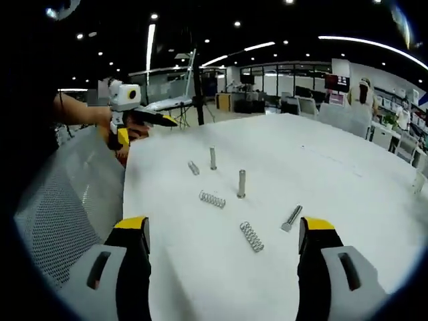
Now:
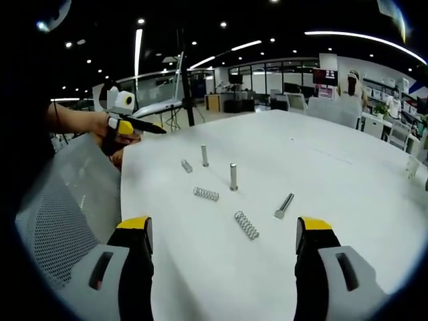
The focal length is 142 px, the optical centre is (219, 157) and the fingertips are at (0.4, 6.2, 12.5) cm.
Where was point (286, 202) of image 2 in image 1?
[293, 214]
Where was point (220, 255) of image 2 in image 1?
[223, 266]
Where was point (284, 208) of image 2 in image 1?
[292, 220]
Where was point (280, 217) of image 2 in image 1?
[287, 230]
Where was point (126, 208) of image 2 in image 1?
[128, 207]
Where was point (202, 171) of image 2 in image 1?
[209, 174]
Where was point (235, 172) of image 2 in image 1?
[243, 179]
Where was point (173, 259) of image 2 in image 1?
[170, 258]
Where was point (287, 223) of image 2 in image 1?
[293, 236]
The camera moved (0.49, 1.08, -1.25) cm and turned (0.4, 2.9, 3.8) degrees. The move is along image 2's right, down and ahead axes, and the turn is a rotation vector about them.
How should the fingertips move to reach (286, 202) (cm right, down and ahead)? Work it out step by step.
Same point in image 1: (293, 214)
Lens distortion: too large to triangulate
Depth by eye ≈ 22.3 cm
Right of the camera ≈ 11.7 cm
Down from the camera ≈ 8.0 cm
From the fingertips = (right, down, depth) − fingertips = (11.7, 8.0, 22.3) − (0.4, 6.2, 12.5) = (11.3, 1.8, 9.8) cm
Would the fingertips close on that exact spot? no
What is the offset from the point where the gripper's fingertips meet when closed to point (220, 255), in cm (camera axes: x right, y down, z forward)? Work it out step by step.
Same point in image 1: (223, 266)
Lens distortion: too large to triangulate
Depth by eye ≈ 15.8 cm
Right of the camera ≈ 0.1 cm
Down from the camera ≈ 13.2 cm
From the fingertips = (right, down, depth) − fingertips = (0.1, 13.2, 15.8) − (0.4, 6.2, 12.5) = (-0.3, 7.0, 3.3) cm
Would the fingertips close on that exact spot? no
